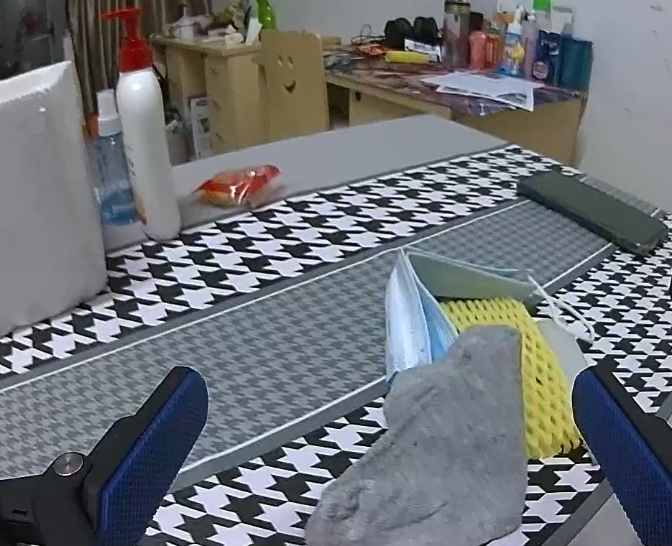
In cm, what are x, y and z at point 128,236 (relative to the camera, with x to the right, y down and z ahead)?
(-19.3, -3.1, 37.7)

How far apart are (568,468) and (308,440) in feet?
0.428

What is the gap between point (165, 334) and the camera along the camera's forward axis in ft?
0.900

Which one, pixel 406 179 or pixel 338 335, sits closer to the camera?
pixel 338 335

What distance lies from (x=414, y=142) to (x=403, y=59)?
27.63 inches

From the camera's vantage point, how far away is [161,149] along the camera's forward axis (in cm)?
32.8

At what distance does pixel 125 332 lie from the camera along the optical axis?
0.274m

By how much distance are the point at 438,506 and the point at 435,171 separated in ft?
1.271

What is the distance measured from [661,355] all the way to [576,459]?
0.114 m

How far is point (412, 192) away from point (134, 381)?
31.6cm

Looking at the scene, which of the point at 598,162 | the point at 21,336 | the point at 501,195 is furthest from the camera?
the point at 598,162

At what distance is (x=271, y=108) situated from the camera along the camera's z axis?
1.326 m

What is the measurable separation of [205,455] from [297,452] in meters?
0.047

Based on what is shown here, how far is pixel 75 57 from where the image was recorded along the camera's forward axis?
278.6 cm

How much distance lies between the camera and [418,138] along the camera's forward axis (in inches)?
22.97

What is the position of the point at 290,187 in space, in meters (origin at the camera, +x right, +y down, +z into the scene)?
(-0.047, -0.087, 0.448)

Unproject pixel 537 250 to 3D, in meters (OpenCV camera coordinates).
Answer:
(0.169, -0.017, 0.345)

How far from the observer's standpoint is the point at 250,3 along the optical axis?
2.482 meters

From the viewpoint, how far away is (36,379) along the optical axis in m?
0.234

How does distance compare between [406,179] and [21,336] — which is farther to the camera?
[406,179]

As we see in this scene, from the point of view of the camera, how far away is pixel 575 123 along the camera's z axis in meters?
1.039

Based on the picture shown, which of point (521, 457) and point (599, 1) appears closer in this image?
point (521, 457)

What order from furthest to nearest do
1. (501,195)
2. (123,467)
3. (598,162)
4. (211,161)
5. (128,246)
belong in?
(598,162)
(211,161)
(501,195)
(128,246)
(123,467)
